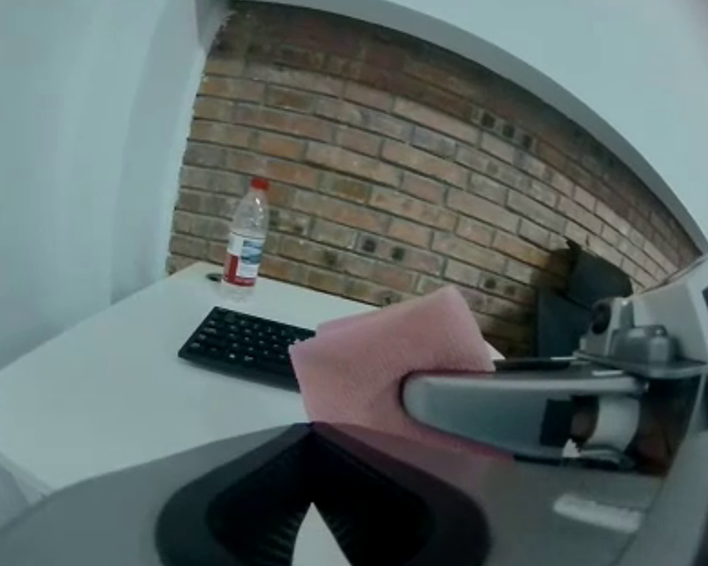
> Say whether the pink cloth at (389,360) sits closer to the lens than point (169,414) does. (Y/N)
Y
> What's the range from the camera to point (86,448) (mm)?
Maybe 121 mm.
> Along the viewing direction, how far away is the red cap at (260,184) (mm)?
About 438 mm.
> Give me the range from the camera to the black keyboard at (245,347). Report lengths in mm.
300 mm.
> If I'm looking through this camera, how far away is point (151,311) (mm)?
The camera is 335 mm from point (151,311).
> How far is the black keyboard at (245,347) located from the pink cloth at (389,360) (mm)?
My estimate is 219 mm.
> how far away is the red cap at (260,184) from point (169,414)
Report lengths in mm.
Roughly 382 mm in a straight line.
